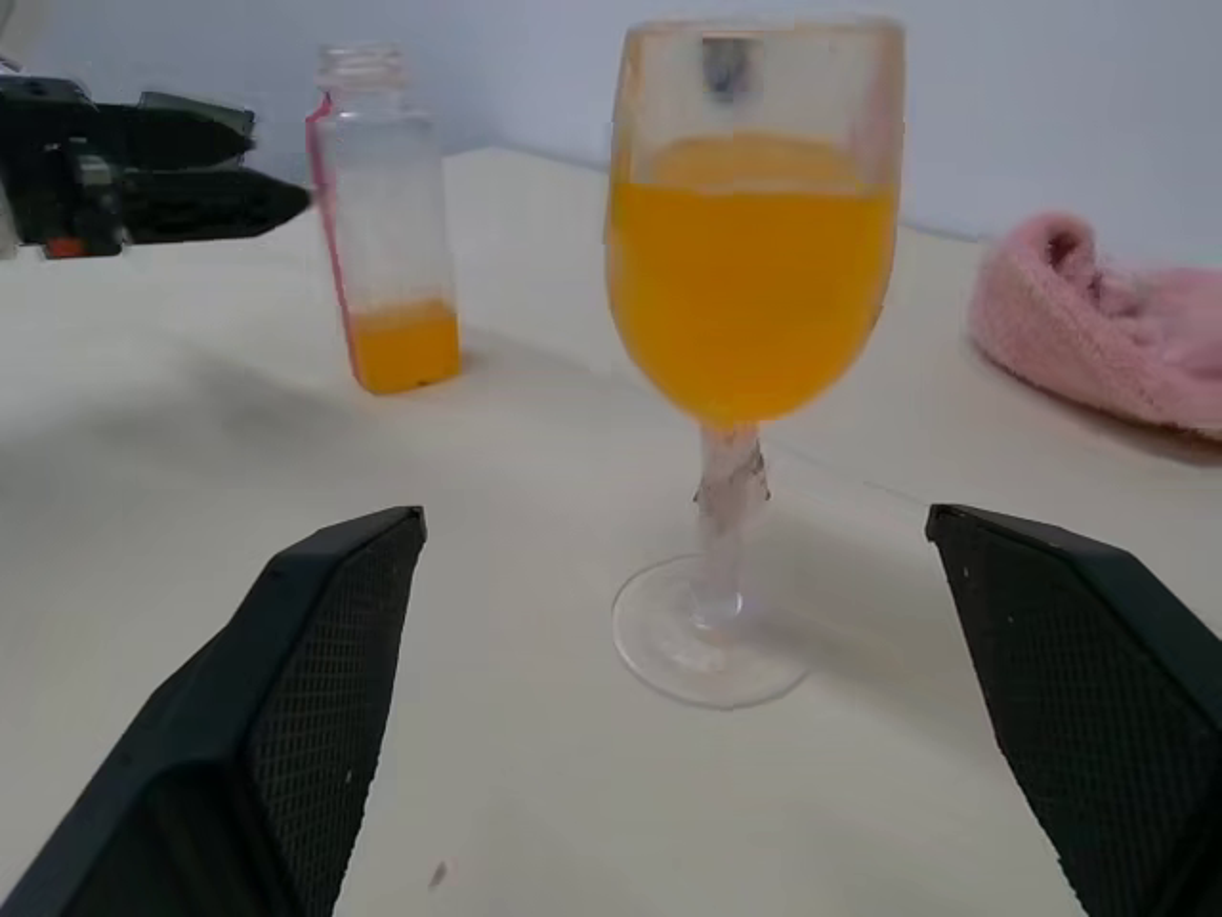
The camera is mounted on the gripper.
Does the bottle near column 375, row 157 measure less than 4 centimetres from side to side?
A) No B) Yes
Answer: A
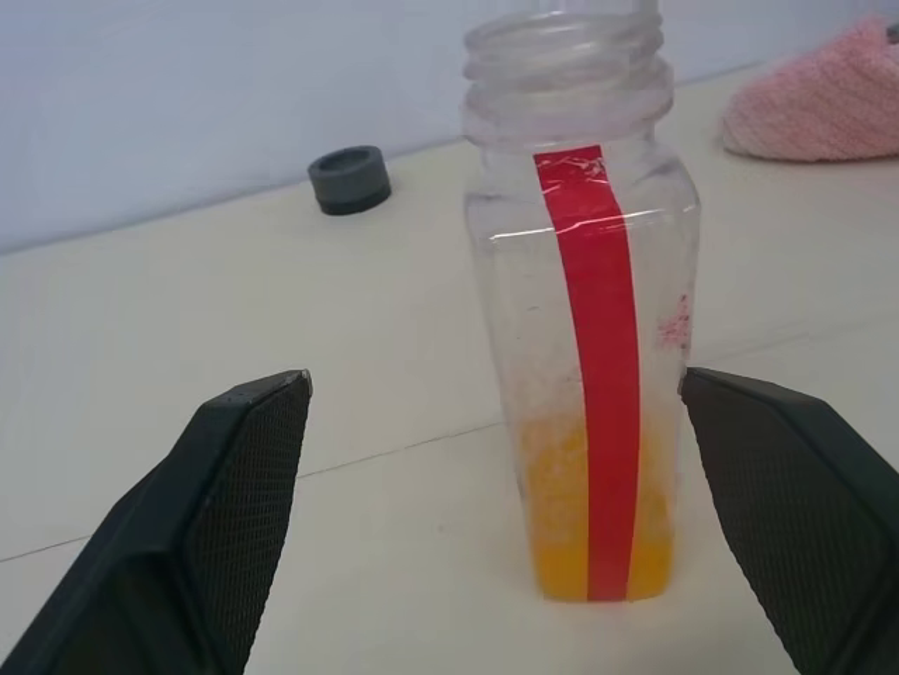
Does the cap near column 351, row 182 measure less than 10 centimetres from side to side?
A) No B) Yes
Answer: B
